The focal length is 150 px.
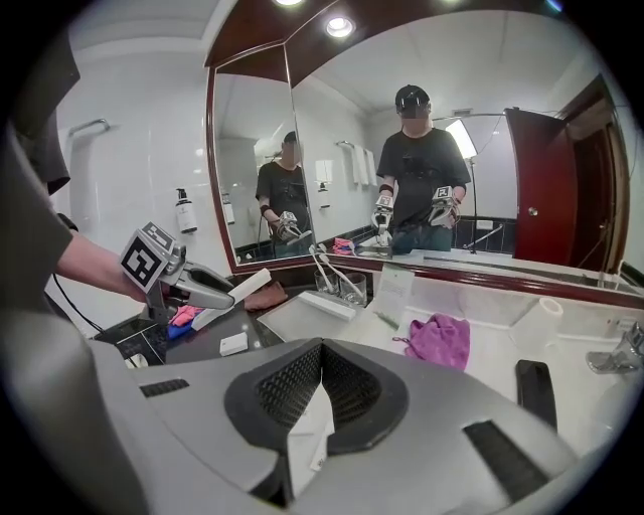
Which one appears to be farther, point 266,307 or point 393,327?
point 266,307

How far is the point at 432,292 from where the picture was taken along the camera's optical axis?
1.100 ft

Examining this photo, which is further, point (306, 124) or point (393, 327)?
point (306, 124)

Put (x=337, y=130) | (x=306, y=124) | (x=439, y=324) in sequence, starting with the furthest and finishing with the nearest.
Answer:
1. (x=337, y=130)
2. (x=306, y=124)
3. (x=439, y=324)

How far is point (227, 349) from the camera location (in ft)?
1.032

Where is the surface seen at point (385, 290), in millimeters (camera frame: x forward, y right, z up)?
(366, 158, -77)

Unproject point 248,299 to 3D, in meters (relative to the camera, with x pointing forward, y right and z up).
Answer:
(0.562, -0.305, -0.158)

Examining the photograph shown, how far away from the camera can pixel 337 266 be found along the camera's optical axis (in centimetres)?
52.2

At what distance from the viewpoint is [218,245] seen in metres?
0.566

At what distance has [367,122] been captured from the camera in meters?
1.352

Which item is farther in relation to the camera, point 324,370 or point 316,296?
point 316,296

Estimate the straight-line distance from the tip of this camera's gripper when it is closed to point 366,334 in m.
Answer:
0.284

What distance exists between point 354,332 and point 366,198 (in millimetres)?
1428

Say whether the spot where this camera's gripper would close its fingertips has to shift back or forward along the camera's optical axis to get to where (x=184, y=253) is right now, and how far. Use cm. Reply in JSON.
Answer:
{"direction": "forward", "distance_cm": 10.4}

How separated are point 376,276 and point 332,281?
0.147 metres

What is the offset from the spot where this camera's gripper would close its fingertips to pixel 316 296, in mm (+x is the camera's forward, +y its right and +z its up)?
(337, -15, -55)

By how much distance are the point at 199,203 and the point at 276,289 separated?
1.558 ft

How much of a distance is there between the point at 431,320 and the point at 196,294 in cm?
45.5

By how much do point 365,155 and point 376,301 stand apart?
4.787 feet

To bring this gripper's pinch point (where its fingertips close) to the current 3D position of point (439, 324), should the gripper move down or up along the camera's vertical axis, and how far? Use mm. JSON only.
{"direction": "down", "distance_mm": 84}

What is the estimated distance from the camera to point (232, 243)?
0.598m

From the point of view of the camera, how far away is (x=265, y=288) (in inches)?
24.97

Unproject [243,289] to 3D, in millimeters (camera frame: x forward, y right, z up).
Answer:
(253, -147, -53)

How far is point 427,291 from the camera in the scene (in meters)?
0.345

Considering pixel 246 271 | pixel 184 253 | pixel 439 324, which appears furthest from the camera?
pixel 246 271

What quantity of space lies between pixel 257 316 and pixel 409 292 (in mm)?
459

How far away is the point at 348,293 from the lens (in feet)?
1.448
